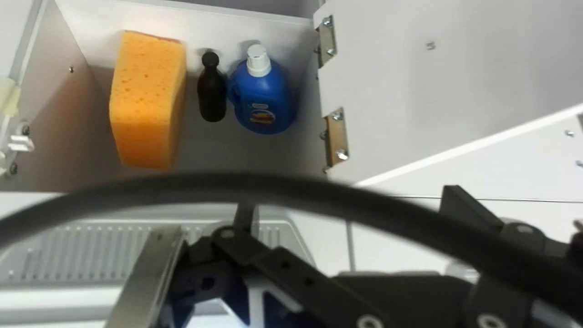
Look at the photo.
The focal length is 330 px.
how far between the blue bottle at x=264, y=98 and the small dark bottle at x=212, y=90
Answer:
0.061 m
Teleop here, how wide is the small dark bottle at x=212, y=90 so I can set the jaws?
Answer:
0.033 m
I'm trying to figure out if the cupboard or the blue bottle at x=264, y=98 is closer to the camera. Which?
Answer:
The blue bottle
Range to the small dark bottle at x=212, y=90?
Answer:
0.373 m
